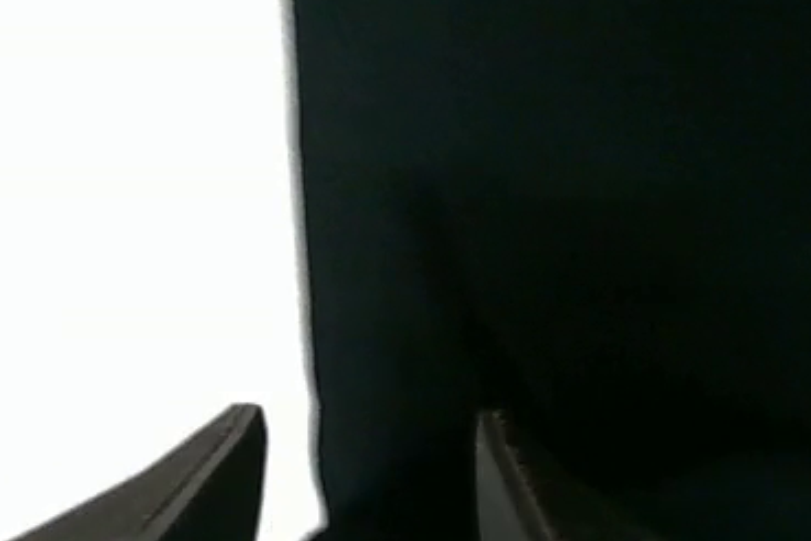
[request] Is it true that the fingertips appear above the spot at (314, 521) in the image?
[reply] yes
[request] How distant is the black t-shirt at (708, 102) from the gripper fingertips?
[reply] 0.076 m
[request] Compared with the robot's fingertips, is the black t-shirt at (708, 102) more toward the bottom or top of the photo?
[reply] top
